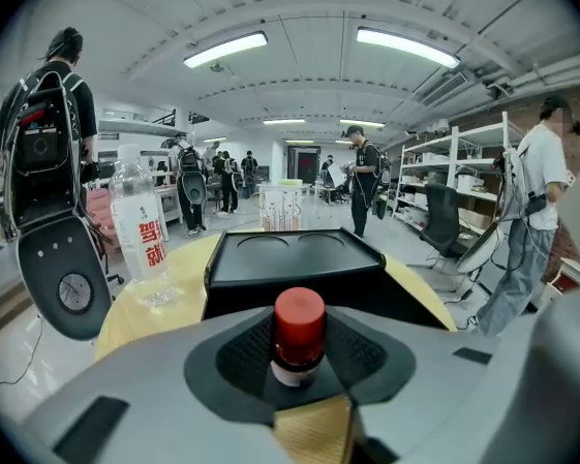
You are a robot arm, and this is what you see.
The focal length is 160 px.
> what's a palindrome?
it's a word or phrase that reads the same forwards and backwards, like "level".
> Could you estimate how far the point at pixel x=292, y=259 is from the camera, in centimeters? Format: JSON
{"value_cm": 21.3}
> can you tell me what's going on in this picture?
a gripper is at a round yellow table in a workshop while several people wearing backpack-style gear stand around the room.
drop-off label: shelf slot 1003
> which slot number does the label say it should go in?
slot 1003
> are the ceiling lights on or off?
switched on
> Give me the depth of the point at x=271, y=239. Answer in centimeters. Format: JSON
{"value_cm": 26.8}
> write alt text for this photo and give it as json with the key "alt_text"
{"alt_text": "wide-angle view from a gripper holding a small red-topped item over a round yellow table, with people wearing backpack gear in a bright workshop"}
